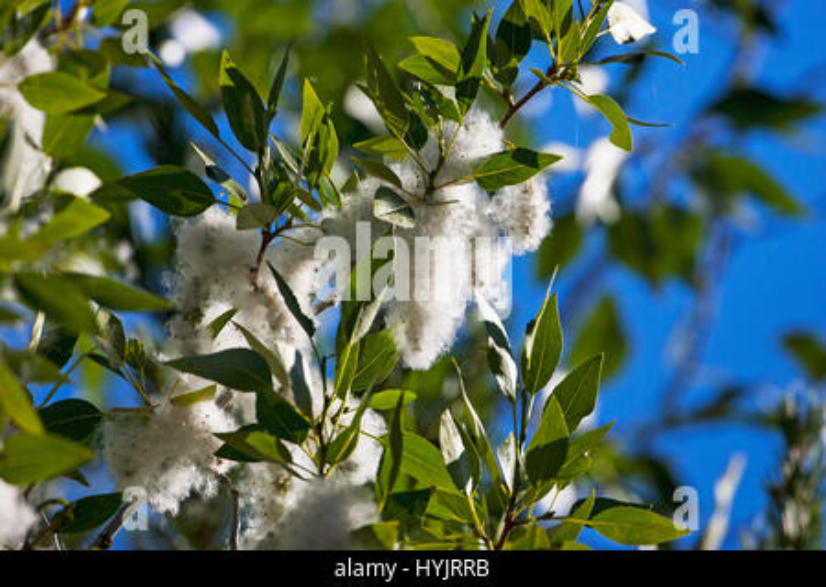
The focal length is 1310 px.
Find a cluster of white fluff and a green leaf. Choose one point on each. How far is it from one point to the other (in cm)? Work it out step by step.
Cluster of white fluff: at (193, 428), depth ≈ 65.8 cm
Green leaf: at (391, 454), depth ≈ 57.5 cm
Gap in the image plane ≈ 10.1 cm
Depth gap = 65.8 − 57.5 = 8.3 cm
Total distance = √(gap in the image plane² + depth gap²) = √(10.1² + 8.3²) = 13.1 cm
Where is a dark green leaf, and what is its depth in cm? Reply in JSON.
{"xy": [228, 369], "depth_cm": 58.5}
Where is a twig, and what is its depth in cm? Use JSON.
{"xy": [527, 98], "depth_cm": 68.4}
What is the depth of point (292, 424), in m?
0.599
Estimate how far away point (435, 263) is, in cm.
65.3
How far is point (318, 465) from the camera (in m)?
0.608
